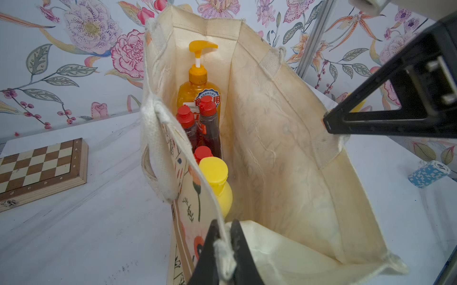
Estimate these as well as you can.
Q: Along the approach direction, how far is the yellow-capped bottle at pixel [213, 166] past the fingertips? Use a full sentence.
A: Depth-wise, along the approach, the yellow-capped bottle at pixel [213, 166] lies in front of the fingers by 5.5 cm.
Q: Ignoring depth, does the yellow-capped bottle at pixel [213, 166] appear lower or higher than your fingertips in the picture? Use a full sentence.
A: The yellow-capped bottle at pixel [213, 166] is higher in the picture.
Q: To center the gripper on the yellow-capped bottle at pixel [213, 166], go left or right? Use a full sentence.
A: To bring the tool in line with the yellow-capped bottle at pixel [213, 166], nudge it left.
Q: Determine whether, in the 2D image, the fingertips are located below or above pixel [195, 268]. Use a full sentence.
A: In the 2D image, the fingertips are above pixel [195, 268].
